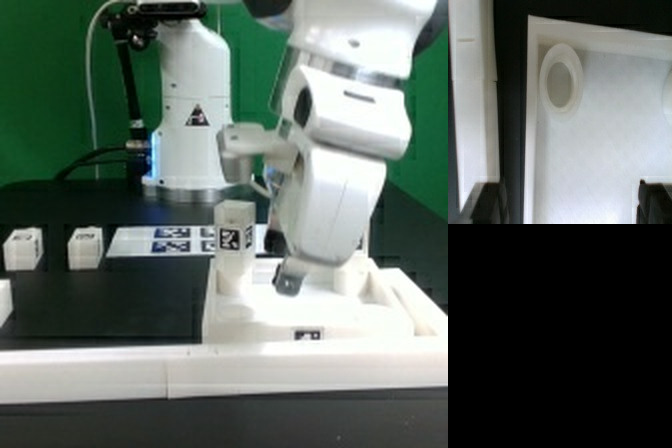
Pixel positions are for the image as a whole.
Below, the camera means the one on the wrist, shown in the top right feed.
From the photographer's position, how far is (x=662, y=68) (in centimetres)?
14.1

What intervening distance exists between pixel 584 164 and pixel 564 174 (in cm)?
1.8

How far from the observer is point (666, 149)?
14.4 centimetres

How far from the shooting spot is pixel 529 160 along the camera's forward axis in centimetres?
13.3

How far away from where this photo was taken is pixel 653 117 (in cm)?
14.1

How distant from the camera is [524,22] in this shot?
12.9 cm

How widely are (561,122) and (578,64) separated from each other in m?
0.031

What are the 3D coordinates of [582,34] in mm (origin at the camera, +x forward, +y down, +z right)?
(133, -36, 18)

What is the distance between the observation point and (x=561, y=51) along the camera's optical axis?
0.424 ft

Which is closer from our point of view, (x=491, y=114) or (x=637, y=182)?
(x=491, y=114)

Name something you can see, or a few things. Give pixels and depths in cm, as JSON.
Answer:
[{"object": "slab", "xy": [608, 140], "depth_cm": 13.9}, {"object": "round corner socket", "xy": [561, 78], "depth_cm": 13.2}]

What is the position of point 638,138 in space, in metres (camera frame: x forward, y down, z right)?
(0.141, 0.014, 0.068)

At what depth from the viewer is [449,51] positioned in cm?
12.3

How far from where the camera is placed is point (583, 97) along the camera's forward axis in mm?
135

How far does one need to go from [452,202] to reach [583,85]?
0.121 meters

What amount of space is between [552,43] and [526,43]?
21mm
